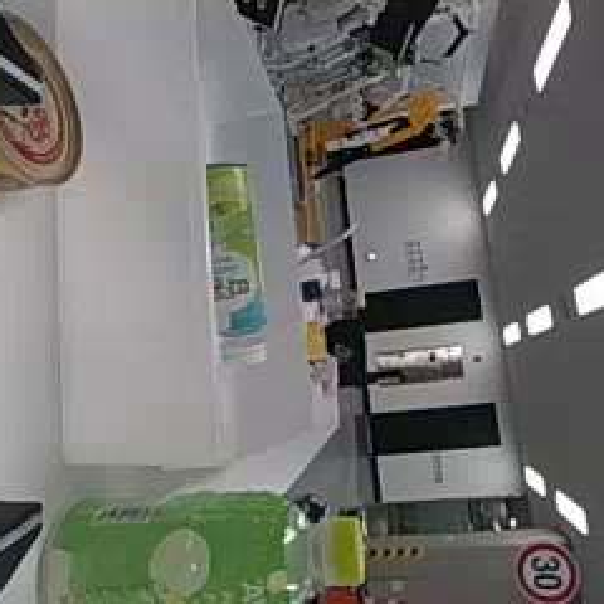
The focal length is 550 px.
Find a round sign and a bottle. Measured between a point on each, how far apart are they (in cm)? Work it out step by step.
Round sign: at (547, 570), depth ≈ 412.5 cm
Bottle: at (205, 547), depth ≈ 25.2 cm
Difference in the image plane ≈ 270.9 cm
Depth difference = 412.5 - 25.2 = 387.3 cm
Straight-line distance = sqrt(difference in the image plane^2 + depth difference^2) = sqrt(270.9^2 + 387.3^2) = 472.6 cm
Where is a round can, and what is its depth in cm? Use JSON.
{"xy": [6, 147], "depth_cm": 23.4}
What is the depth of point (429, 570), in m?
7.121
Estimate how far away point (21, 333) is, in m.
0.270
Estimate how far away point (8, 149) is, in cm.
23.6
